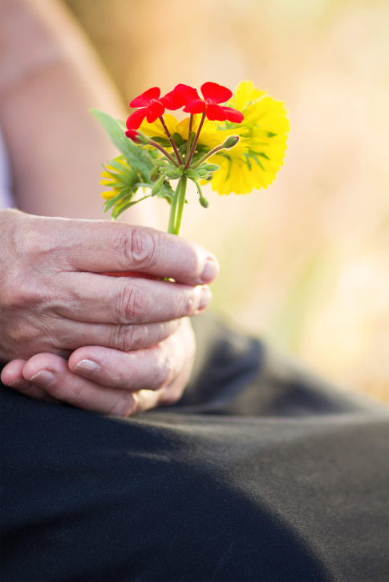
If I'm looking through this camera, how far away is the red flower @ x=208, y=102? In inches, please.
About 8.7 inches
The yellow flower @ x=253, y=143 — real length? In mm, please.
About 47 millimetres
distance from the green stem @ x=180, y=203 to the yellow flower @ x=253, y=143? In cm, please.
About 4.2 centimetres
